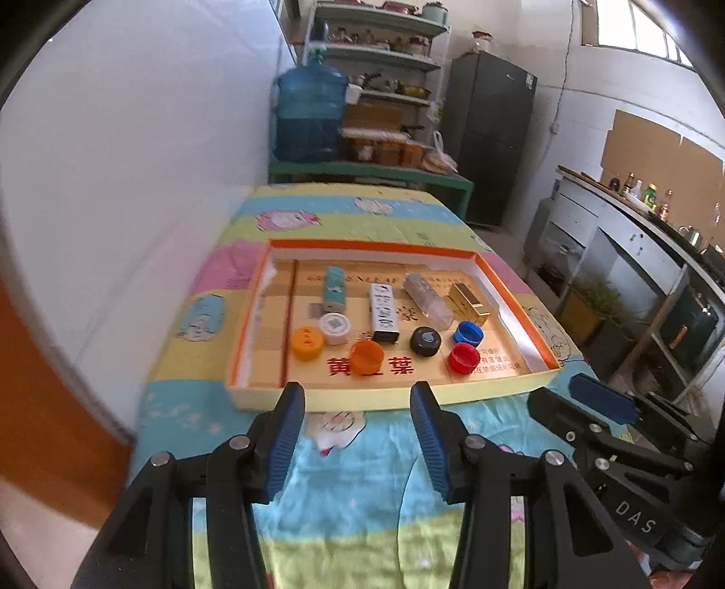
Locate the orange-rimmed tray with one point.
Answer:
(247, 326)

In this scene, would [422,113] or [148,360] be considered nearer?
[148,360]

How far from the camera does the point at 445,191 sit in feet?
6.487

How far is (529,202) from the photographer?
182.0 centimetres

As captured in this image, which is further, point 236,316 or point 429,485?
point 236,316

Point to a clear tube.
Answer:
[428, 299]

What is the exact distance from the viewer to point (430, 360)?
0.256m

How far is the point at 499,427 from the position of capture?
205 millimetres

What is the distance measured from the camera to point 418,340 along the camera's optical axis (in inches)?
10.07

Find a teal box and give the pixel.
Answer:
(334,290)

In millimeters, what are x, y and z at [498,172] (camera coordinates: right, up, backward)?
(1096, 1133, -1781)

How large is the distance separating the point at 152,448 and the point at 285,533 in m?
0.120

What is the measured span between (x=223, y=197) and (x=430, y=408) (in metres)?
0.480

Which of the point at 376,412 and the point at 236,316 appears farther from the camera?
the point at 236,316

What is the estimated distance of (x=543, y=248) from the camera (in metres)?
1.319

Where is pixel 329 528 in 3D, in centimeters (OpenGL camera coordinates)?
(-1.8, -13.4, -13.7)

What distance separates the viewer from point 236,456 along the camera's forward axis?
6.7 centimetres

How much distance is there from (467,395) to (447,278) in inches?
7.85

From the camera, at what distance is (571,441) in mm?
93

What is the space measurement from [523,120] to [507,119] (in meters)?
0.163
